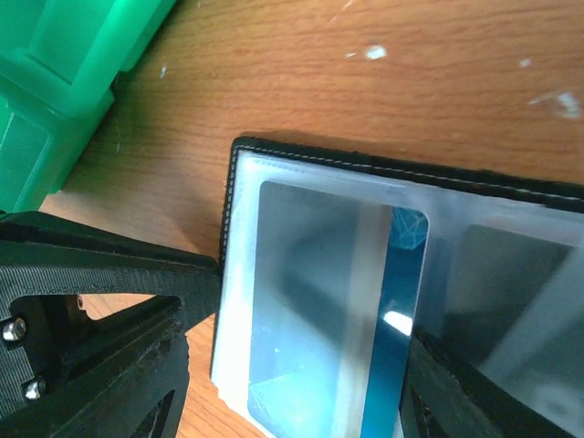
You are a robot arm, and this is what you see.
**Question:** Depth reading at the point at (215, 371), in mm? Return JSON.
**Answer:** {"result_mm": 136}

**Question:** For this image, determine the depth of the point at (268, 135). Use mm. Return JSON.
**Answer:** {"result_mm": 127}

**Question:** Give me the depth of the point at (525, 25). Use mm. Return JSON.
**Answer:** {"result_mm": 79}

**Question:** Measure the straight-line distance from the point at (525, 25) to the point at (295, 270). Use mm. Return JSON.
**Answer:** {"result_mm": 84}

**Question:** Where along the depth axis is the point at (295, 270), counting from the camera, in mm? Return JSON.
**Answer:** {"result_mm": 109}

**Question:** Distance of the point at (127, 254) from the lens, in mm? Return JSON.
**Answer:** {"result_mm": 134}

